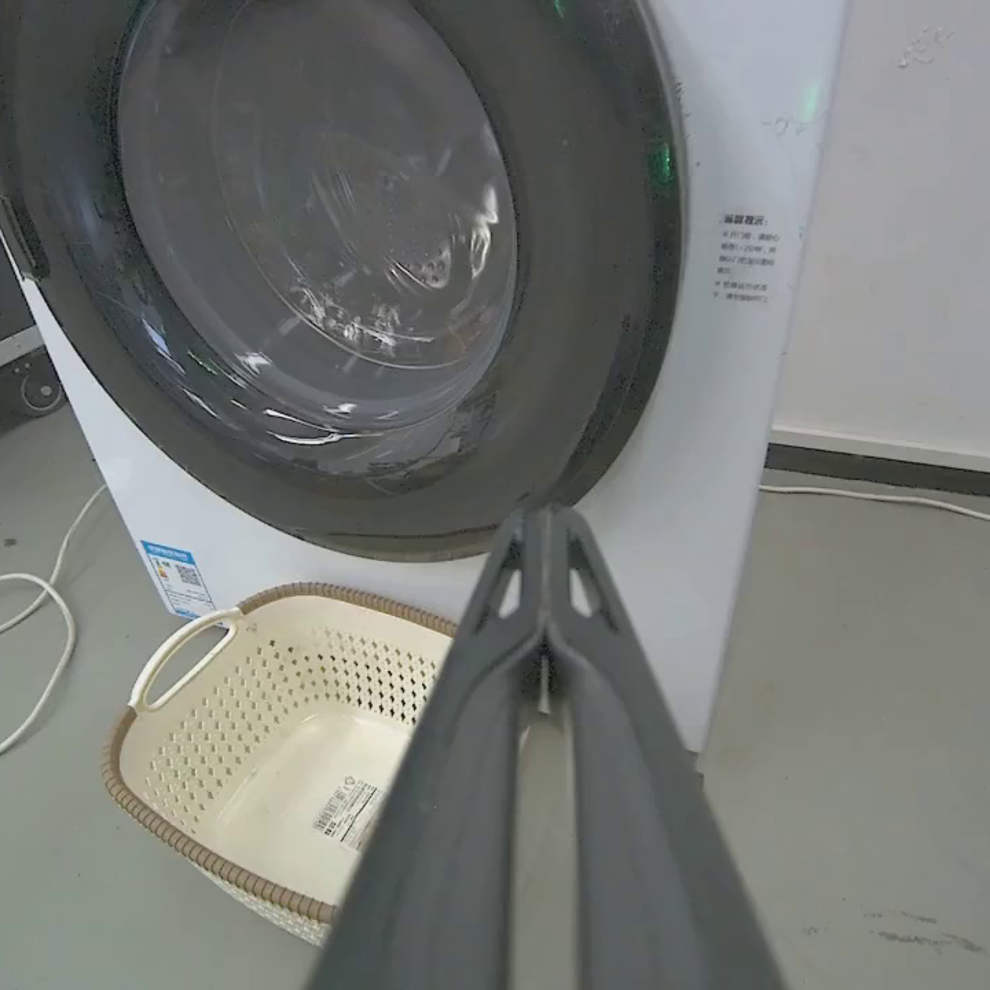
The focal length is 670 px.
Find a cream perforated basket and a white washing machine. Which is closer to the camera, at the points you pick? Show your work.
Cream perforated basket: at (253, 758), depth: about 63.7 cm
White washing machine: at (406, 224), depth: about 44.7 cm
Depths: 44.7 < 63.7
Closer: white washing machine
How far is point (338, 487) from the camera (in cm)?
50.3
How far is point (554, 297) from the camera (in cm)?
37.2
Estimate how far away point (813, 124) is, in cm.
31.7
